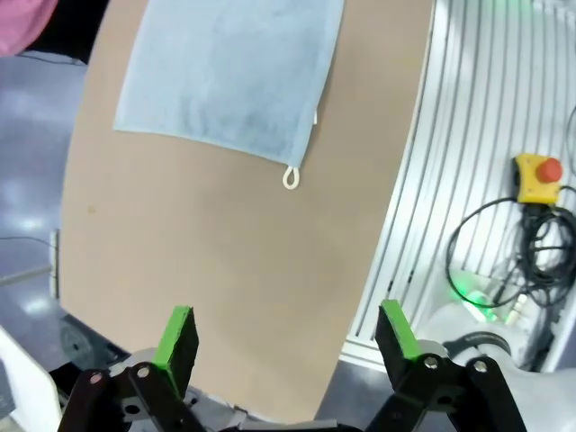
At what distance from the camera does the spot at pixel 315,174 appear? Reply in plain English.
In camera coordinates, the spot at pixel 315,174 has a depth of 43.3 cm.
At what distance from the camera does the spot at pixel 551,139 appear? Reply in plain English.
In camera coordinates, the spot at pixel 551,139 has a depth of 45.0 cm.
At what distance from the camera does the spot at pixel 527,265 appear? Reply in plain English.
In camera coordinates, the spot at pixel 527,265 has a depth of 46.3 cm.
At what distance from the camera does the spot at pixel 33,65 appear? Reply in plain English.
In camera coordinates, the spot at pixel 33,65 has a depth of 170.0 cm.
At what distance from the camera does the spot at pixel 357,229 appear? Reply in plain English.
In camera coordinates, the spot at pixel 357,229 has a depth of 42.7 cm.
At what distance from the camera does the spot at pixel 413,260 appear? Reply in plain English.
In camera coordinates, the spot at pixel 413,260 has a depth of 54.4 cm.
